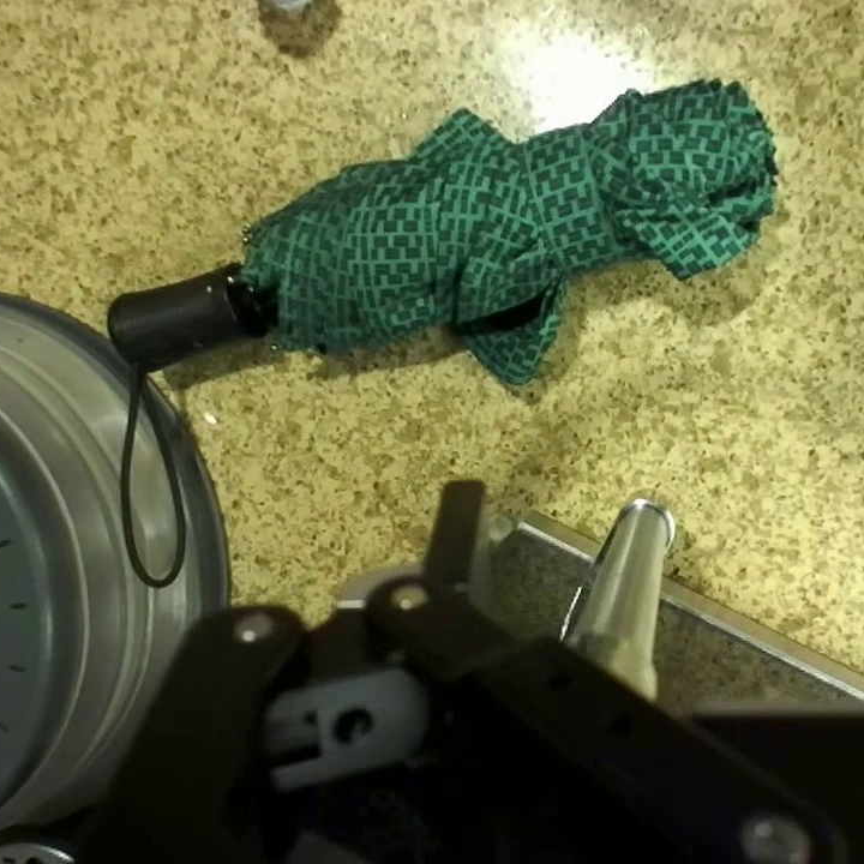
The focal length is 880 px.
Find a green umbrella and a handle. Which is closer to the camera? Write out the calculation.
Green umbrella: at (414, 245), depth ≈ 32.5 cm
Handle: at (180, 316), depth ≈ 36.3 cm
Compare the depths: 32.5 < 36.3
Answer: green umbrella
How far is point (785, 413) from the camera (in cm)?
36.8
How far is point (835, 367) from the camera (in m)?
0.363
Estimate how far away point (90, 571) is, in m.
0.348
